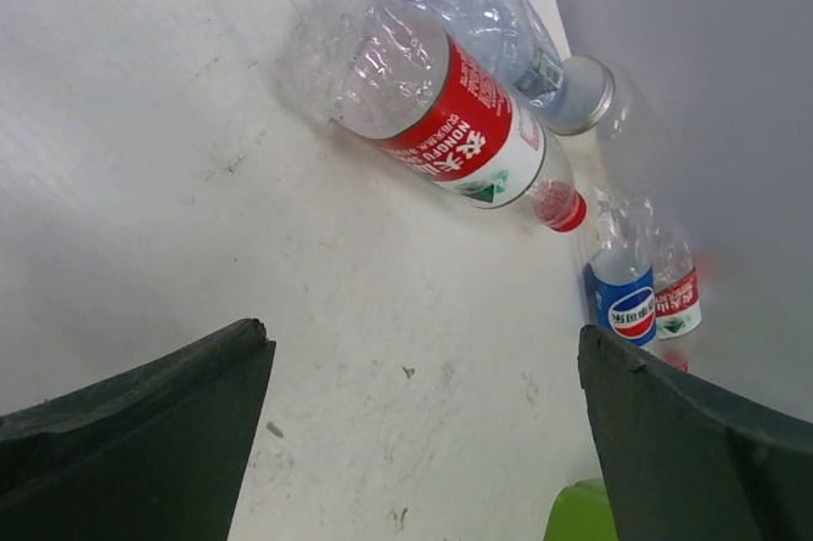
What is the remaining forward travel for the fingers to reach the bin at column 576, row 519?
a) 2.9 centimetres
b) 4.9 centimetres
b)
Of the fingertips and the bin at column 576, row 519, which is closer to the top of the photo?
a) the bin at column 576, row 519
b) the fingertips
b)
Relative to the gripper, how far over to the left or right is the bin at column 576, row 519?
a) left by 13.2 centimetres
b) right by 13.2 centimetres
b)
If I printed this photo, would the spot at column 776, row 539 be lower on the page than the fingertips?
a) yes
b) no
a)
